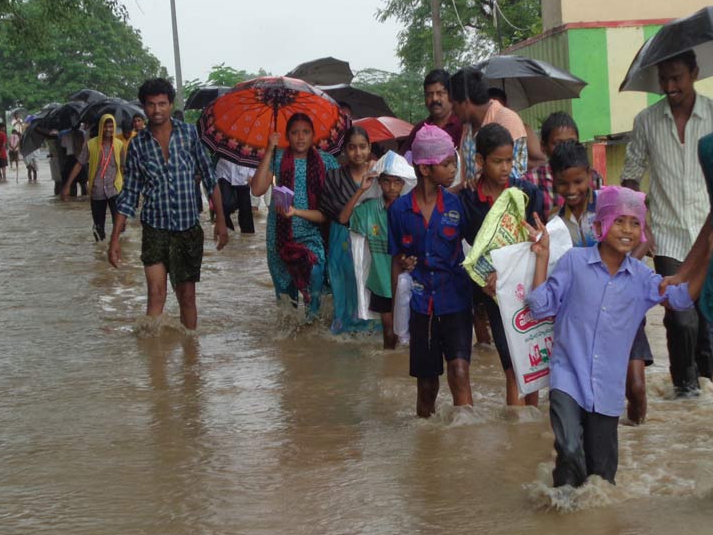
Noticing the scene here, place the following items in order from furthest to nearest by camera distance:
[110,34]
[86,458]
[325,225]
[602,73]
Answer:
[110,34]
[602,73]
[325,225]
[86,458]

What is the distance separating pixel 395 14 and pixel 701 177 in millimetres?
36654

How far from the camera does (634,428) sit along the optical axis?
5.84 metres

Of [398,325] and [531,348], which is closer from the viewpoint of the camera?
[531,348]

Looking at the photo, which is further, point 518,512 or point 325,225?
point 325,225

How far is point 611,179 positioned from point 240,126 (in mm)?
7834

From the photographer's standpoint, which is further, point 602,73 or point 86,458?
point 602,73

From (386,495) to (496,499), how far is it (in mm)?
458

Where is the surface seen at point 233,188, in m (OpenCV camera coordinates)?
(-1.55, -0.99, 15.36)

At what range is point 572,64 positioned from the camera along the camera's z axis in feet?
55.3

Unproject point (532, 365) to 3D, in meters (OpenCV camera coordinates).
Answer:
(0.71, 0.40, 4.93)

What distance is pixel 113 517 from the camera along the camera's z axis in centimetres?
489

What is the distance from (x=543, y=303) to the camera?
462 centimetres

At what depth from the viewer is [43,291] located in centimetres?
1195

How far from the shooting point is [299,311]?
9.12 m

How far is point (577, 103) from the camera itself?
16.8 m

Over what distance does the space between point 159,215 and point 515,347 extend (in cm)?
409

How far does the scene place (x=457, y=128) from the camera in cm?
797

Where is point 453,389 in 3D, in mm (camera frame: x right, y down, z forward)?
(477, 600, 5985)

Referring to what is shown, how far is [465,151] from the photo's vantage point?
7.33 meters

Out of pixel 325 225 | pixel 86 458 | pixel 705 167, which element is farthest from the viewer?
pixel 325 225

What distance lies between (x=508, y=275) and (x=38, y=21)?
1709 centimetres

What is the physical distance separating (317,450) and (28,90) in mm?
69836
